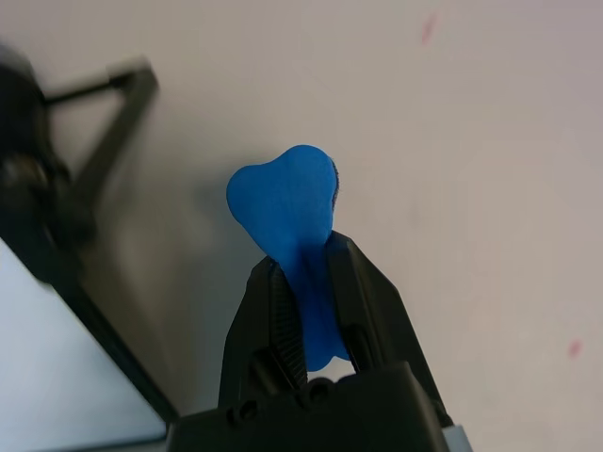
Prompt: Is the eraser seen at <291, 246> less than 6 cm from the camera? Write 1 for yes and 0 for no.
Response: 0

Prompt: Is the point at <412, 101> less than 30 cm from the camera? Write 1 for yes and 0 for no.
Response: 1

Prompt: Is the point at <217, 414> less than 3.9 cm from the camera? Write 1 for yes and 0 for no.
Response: 0

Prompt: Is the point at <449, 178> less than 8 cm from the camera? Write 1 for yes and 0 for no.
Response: 0

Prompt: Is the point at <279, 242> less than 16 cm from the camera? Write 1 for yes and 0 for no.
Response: 1

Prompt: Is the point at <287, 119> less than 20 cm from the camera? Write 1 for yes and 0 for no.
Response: 1

